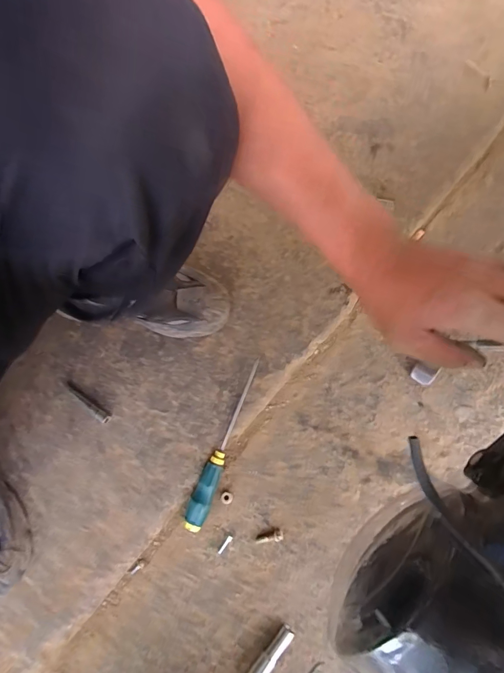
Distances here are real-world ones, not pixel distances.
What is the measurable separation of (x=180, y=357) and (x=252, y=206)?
29.2 cm

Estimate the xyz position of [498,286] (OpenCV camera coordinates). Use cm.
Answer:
(17.4, -3.5, 27.1)

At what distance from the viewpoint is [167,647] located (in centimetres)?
50.0

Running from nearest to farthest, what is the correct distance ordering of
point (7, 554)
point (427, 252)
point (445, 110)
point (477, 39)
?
point (427, 252) < point (7, 554) < point (445, 110) < point (477, 39)

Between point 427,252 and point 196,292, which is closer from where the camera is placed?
point 427,252

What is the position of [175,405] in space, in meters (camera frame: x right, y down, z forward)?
(-0.113, 0.103, 0.574)

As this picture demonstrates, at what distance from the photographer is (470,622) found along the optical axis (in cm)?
21.8

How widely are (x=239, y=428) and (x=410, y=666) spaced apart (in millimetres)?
368

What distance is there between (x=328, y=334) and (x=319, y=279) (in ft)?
0.298

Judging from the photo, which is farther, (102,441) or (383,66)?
(383,66)

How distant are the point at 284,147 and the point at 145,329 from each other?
1.289ft

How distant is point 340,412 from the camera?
1.888 ft

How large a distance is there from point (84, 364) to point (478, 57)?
936mm

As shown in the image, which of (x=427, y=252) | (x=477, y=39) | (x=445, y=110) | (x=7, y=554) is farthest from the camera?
(x=477, y=39)

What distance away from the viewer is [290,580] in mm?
513

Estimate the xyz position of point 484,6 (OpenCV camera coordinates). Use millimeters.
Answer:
(489, -692, 808)

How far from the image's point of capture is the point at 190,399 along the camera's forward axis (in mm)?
575

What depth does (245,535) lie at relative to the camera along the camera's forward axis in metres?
0.534

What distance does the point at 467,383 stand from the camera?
1.892ft

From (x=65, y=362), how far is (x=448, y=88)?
33.14 inches

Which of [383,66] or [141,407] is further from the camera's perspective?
[383,66]

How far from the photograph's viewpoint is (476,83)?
72.4 cm

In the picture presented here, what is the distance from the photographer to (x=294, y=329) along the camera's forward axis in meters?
0.600
